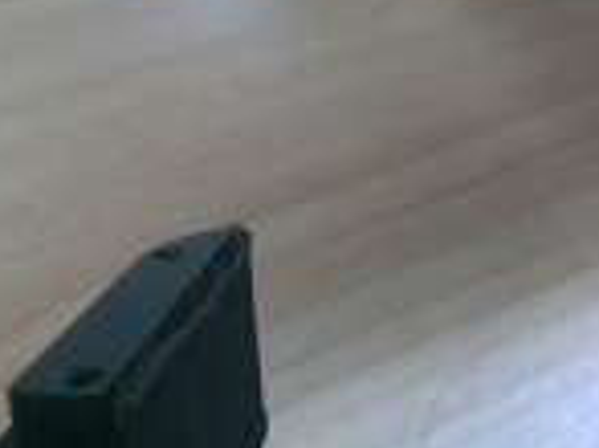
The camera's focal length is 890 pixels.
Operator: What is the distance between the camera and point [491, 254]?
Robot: About 15.8 centimetres
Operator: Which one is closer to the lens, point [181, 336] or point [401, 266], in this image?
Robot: Point [181, 336]
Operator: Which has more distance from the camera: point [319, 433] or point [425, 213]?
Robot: Point [425, 213]
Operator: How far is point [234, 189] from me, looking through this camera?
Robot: About 17.3 centimetres
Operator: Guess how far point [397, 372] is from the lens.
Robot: About 14.6 centimetres
